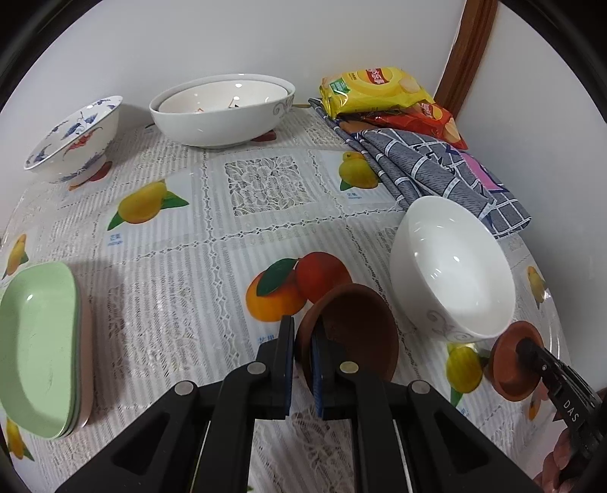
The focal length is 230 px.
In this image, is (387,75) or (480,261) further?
(387,75)

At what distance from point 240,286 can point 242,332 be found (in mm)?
35

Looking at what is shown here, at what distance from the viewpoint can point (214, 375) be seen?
134mm

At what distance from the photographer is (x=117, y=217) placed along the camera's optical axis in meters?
0.18

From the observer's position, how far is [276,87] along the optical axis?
27.3 centimetres

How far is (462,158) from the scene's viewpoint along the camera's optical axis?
0.903 feet

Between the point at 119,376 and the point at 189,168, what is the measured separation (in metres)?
0.22

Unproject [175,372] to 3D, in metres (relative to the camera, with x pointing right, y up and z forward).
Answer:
(-0.084, -0.073, 0.130)

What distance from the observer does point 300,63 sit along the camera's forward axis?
1.011 ft

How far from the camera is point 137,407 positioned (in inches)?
4.31

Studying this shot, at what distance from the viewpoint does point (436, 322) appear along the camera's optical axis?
124 mm

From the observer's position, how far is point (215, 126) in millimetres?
206

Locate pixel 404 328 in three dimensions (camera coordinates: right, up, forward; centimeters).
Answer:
(8.4, -5.2, 17.0)

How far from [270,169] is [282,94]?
13.6 centimetres

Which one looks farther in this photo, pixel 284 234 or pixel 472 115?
pixel 472 115

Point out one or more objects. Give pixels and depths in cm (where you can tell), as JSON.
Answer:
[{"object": "plain white bowl", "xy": [452, 266], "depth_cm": 18.9}, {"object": "blue-and-red patterned bowl", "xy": [76, 140]}, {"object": "small brown clay bowl", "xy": [357, 334], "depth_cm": 13.2}]

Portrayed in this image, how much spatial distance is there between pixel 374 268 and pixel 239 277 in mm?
113

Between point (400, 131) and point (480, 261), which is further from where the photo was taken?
point (400, 131)
